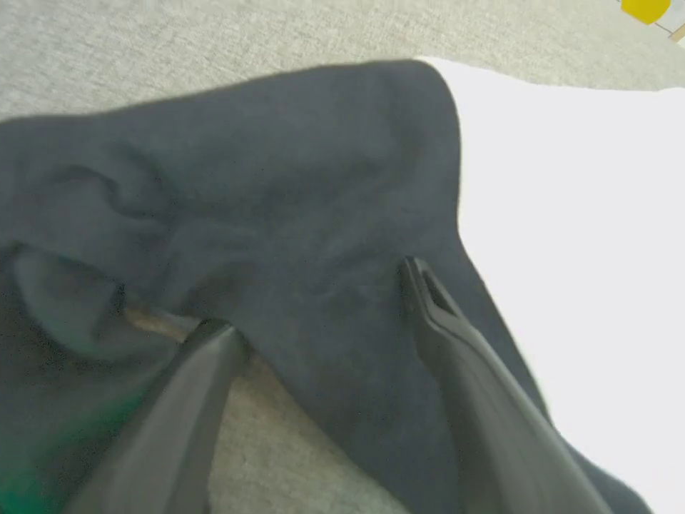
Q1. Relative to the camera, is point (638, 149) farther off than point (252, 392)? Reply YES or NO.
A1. YES

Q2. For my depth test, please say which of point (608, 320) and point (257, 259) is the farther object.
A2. Point (608, 320)

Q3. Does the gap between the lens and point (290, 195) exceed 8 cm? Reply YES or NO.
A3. YES

